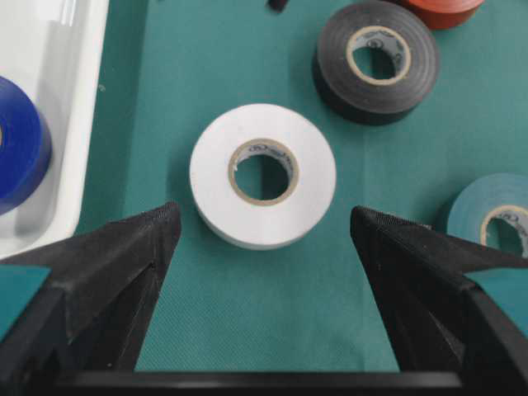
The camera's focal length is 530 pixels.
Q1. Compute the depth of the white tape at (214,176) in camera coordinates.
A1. About 26.5cm from the camera.

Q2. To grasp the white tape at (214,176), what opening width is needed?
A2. About 7.5cm across.

